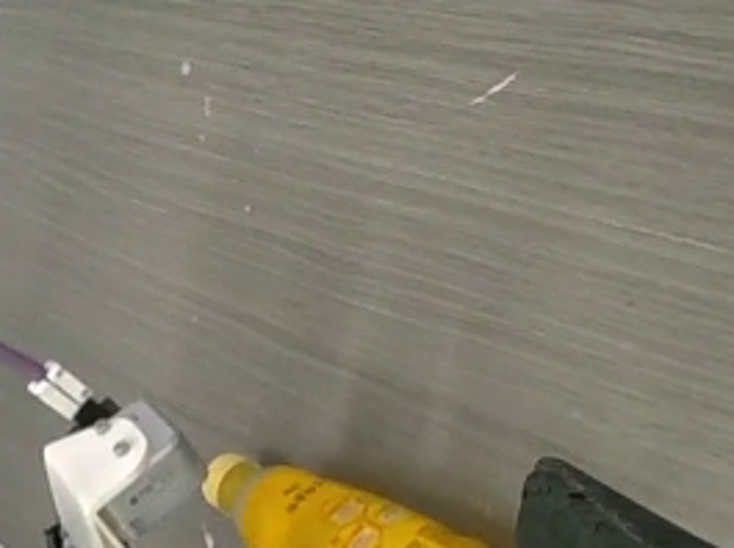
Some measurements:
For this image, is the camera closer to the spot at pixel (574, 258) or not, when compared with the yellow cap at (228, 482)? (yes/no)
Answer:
Yes.
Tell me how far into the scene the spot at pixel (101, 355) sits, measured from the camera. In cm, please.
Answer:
That's 66.6 cm.
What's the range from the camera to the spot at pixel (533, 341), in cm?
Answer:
Roughly 47.5 cm.
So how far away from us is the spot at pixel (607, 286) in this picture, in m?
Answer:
The spot at pixel (607, 286) sits about 0.456 m away.
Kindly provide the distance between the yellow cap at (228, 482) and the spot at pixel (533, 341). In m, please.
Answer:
Approximately 0.174 m.
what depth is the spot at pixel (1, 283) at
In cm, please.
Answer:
Depth: 74.0 cm.
